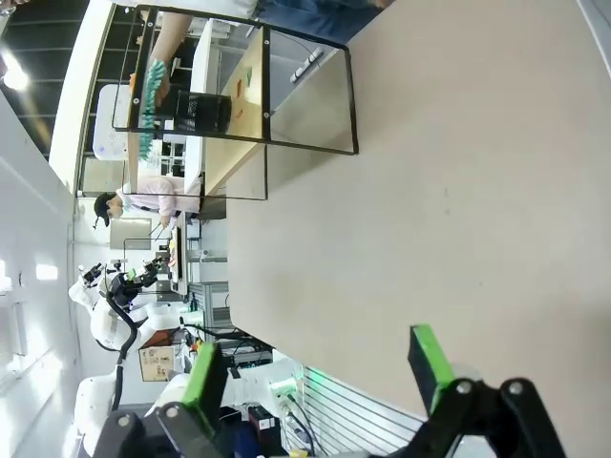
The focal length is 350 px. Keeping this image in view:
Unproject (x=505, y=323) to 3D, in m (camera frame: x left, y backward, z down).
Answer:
(-0.200, -0.298, 0.088)

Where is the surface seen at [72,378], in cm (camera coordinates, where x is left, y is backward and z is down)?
(353.3, -400.8, 214.6)

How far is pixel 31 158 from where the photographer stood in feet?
9.59

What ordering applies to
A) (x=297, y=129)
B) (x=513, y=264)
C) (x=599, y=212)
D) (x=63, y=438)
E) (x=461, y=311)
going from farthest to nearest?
(x=63, y=438)
(x=297, y=129)
(x=461, y=311)
(x=513, y=264)
(x=599, y=212)

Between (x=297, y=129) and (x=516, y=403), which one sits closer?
(x=516, y=403)

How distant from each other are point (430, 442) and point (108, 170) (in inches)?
219.06

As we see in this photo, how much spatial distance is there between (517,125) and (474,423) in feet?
0.98

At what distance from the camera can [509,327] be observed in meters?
0.29

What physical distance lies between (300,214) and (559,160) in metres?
0.53

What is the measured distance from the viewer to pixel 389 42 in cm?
44.8

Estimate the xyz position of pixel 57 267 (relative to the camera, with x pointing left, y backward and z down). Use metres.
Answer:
(3.481, -3.913, 0.442)

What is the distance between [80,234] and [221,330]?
3610 mm

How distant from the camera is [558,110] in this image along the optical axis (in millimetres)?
239

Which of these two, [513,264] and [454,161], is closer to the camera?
[513,264]

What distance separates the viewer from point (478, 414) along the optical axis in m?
0.09

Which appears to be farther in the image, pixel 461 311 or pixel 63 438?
pixel 63 438

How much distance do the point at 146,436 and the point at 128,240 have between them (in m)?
5.59

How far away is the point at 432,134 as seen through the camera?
0.39 meters

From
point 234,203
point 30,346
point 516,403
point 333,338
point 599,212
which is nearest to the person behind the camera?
point 516,403

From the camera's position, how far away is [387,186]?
0.47 metres

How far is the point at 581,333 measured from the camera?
221 mm

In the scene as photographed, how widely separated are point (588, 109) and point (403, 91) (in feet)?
0.86

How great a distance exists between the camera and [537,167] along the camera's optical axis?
26.6cm
